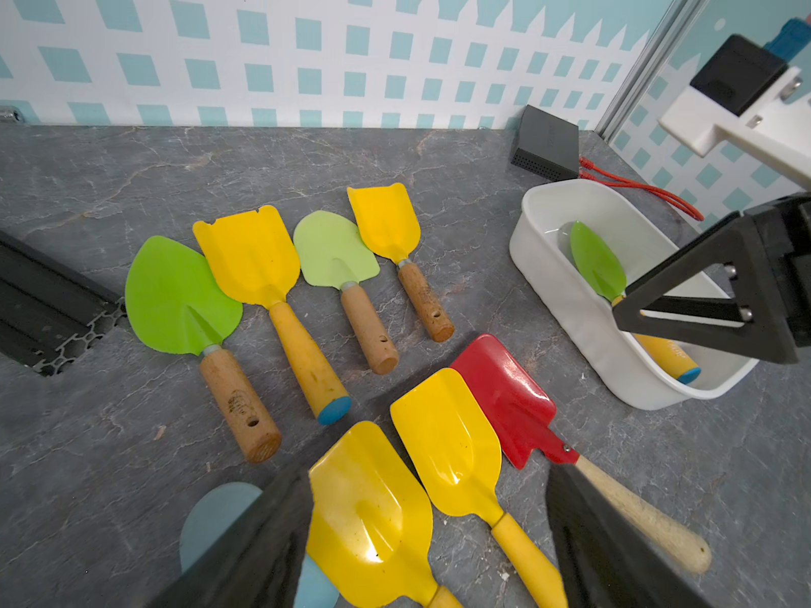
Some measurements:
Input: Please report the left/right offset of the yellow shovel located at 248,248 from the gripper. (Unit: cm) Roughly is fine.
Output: 16 centimetres to the left to line up with the yellow shovel located at 248,248.
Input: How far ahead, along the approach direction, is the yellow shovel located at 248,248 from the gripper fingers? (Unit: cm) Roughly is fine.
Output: I'd say 23 centimetres.
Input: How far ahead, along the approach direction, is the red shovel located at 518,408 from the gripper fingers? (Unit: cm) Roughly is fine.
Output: It's 16 centimetres.
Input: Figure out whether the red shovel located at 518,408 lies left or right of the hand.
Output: I'd say right.
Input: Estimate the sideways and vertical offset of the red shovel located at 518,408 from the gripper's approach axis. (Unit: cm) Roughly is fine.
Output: To center the red shovel located at 518,408 on the tool axis, the gripper moves 8 centimetres to the right and 12 centimetres down.
